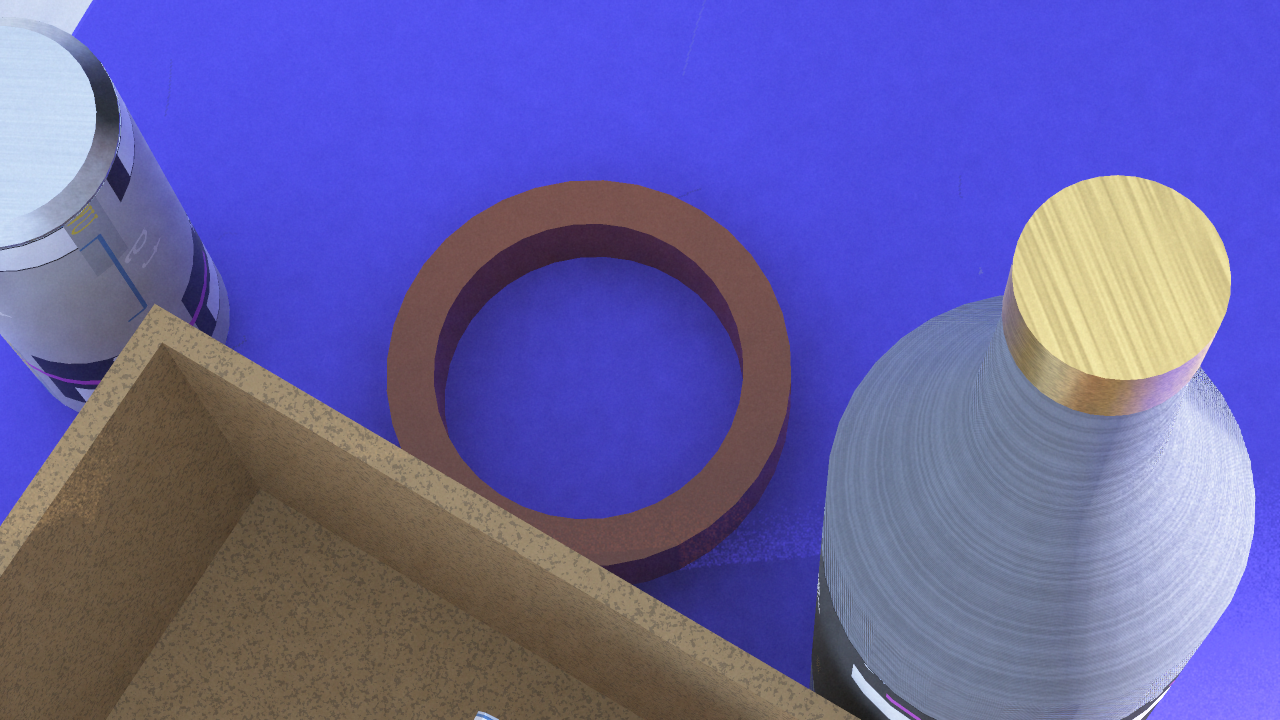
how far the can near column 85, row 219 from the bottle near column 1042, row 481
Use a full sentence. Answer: The bottle near column 1042, row 481 lies at a distance from the can near column 85, row 219 of about 9.5 inches.
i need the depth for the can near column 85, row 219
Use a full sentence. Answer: The camera sees the can near column 85, row 219 at a depth of 22.6 inches.
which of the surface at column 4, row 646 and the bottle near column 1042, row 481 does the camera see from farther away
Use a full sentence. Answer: In this photo, of the surface at column 4, row 646 and the bottle near column 1042, row 481, the more distant one is the surface at column 4, row 646.
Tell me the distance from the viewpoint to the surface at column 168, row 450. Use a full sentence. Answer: The surface at column 168, row 450 lies at roughly 23.9 inches from the camera.
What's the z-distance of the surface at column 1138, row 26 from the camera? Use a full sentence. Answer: The distance from the camera to the surface at column 1138, row 26 is 28.1 inches.
